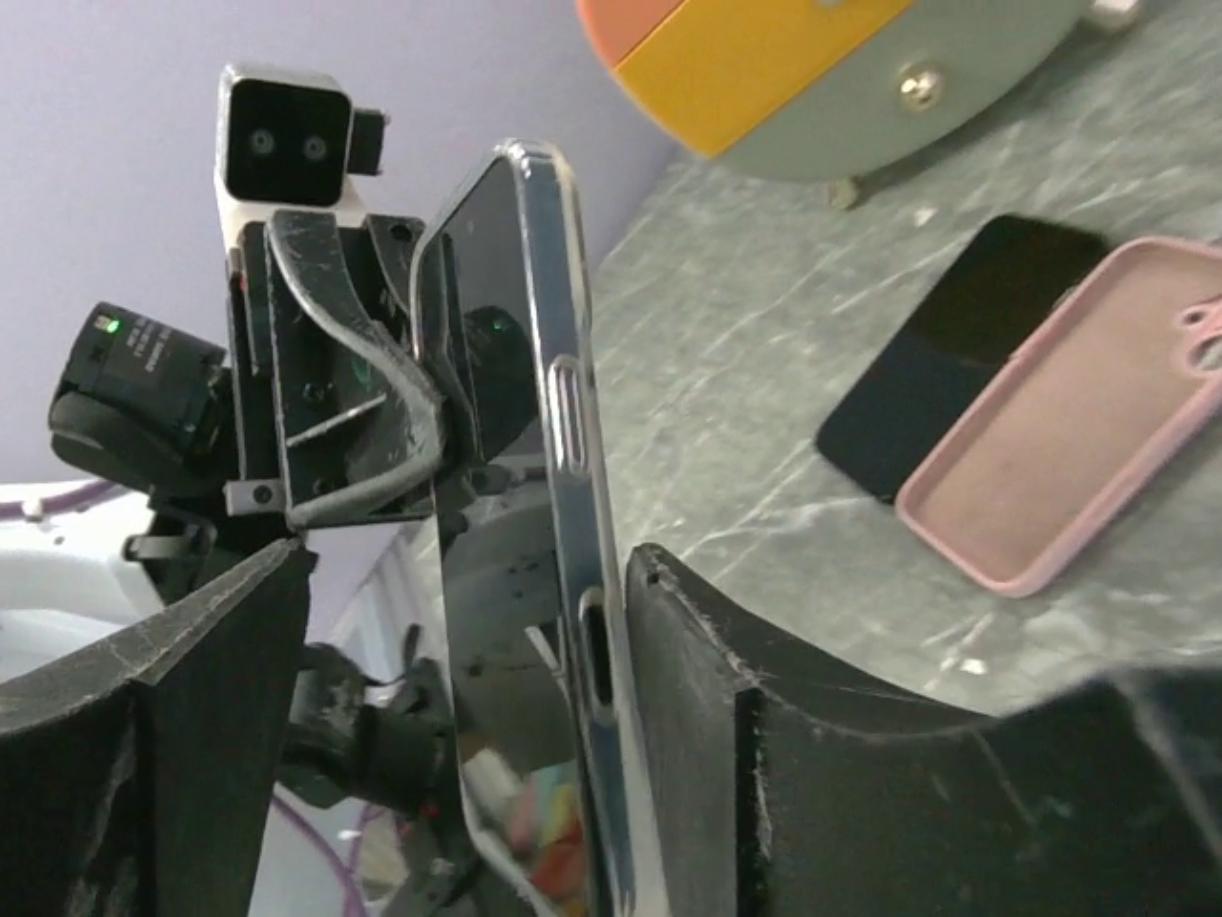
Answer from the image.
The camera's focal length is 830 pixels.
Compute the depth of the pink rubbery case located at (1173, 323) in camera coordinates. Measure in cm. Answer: 31.8 cm
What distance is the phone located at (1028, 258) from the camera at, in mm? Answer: 381 mm
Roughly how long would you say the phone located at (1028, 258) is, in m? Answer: 0.147 m
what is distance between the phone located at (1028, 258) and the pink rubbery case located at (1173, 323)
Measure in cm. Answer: 7.7 cm
